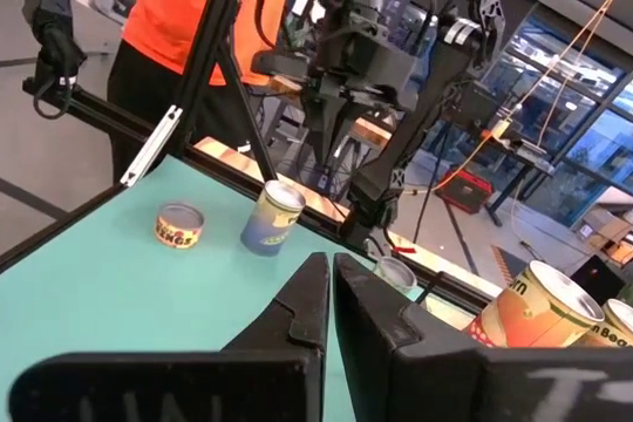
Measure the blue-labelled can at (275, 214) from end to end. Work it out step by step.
Real size: about 11.4 cm
Edge pixels: (257, 254), (289, 186)
Size in pixels = sqrt((289 - 257)^2 + (254 - 186)^2) = 75 px
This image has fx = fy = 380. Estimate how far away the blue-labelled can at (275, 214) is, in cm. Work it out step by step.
Distance from the camera = focal length * real size / size in pixels = 380 * 11.4 / 75 = 57.8 cm
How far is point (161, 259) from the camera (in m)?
0.49
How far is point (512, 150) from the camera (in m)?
3.94
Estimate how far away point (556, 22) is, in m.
3.81
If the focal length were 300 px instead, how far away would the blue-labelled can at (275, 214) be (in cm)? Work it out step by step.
Distance from the camera = focal length * real size / size in pixels = 300 * 11.4 / 75 = 45.6 cm
